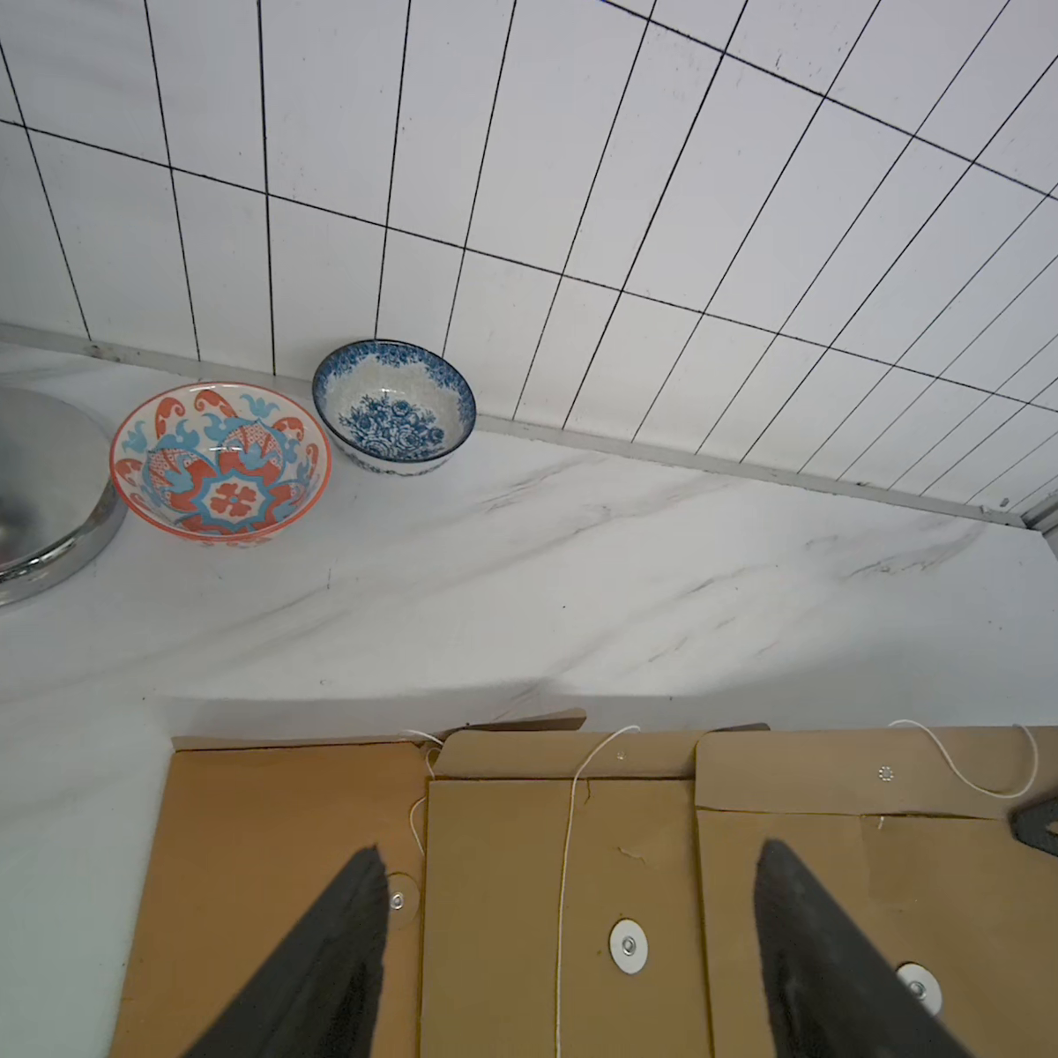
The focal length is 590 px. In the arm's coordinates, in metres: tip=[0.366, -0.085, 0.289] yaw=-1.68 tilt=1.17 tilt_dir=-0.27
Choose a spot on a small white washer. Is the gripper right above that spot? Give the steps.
Small white washer: at (626, 935)
Where the gripper would land: (366, 979)
Error right in the picture ≈ 0.141 m
Error up in the picture ≈ 0.021 m
Picture right, in the arm's axes = (cos(yaw), sin(yaw)) = (cos(-1.68), sin(-1.68)) = (-0.109, -0.994)
Picture up, in the arm's axes = (-sin(yaw), cos(yaw)) = (0.994, -0.109)
Move = error right * picture right + error up * picture up = 0.141 * (-0.109, -0.994) + 0.021 * (0.994, -0.109) = (0.006, -0.142) m
Goal = tip + move = (0.366, -0.085) + (0.006, -0.142) = (0.372, -0.227) m
Distance to move = sqrt(0.006^2 + (-0.142)^2) = 0.142 m
Lined up (within 0.02 m)? 0.142 >= 0.02, so no
